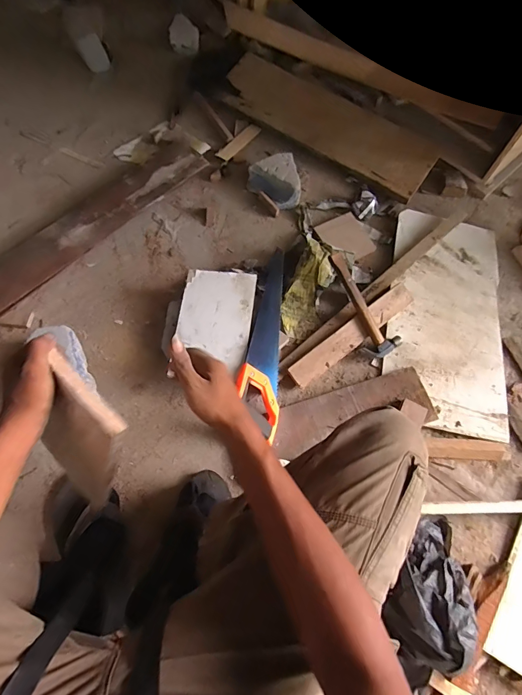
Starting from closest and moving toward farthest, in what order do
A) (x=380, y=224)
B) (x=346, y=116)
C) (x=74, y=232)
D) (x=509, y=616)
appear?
(x=509, y=616) < (x=74, y=232) < (x=380, y=224) < (x=346, y=116)

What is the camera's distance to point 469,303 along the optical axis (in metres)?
0.898

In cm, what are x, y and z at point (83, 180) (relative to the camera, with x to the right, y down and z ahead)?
(-47.7, -45.0, 100.8)

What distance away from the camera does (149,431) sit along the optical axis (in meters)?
0.762

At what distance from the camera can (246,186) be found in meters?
1.020

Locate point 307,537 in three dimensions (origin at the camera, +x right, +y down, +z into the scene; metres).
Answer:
(0.044, 0.181, 0.356)

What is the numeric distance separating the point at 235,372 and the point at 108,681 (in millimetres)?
475

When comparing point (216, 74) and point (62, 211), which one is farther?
point (216, 74)

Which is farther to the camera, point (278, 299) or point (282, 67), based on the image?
point (282, 67)

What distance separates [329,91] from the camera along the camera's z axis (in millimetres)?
1127

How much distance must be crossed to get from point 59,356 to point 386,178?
0.936 metres

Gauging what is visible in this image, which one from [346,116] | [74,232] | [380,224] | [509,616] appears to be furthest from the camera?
[346,116]

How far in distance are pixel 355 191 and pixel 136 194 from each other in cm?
57.4

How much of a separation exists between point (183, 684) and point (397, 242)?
91.7 centimetres

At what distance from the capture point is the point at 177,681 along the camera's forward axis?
0.334 meters

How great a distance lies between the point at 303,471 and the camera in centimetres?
49.1

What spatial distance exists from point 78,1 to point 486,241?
1.633 meters

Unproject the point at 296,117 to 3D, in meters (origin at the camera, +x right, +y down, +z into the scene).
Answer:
(0.106, -0.680, 1.104)

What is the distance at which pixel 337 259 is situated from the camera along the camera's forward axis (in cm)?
81.8

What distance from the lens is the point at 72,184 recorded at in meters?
1.006

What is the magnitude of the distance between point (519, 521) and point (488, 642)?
0.216m

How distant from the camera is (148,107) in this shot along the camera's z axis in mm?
1125

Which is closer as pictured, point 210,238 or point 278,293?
point 278,293
